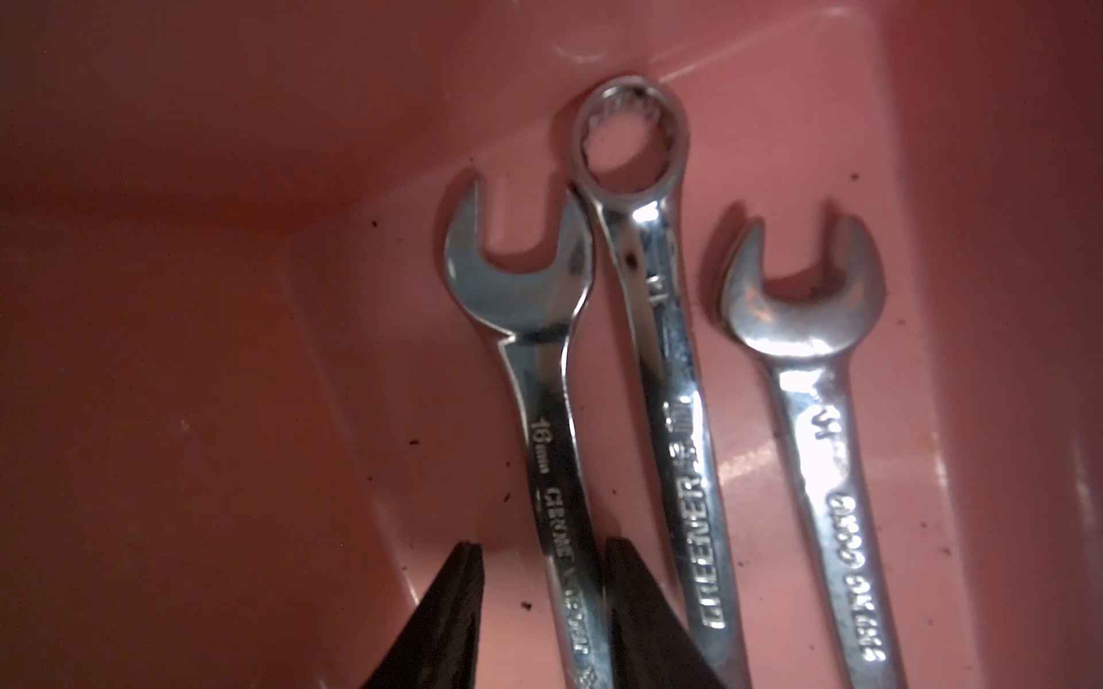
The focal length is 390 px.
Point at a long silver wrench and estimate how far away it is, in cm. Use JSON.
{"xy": [637, 219], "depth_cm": 7.6}
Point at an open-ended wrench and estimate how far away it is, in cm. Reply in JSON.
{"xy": [530, 307], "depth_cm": 8.3}
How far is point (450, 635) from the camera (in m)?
0.069
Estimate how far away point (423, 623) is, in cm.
6.7
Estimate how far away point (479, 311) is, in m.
0.085
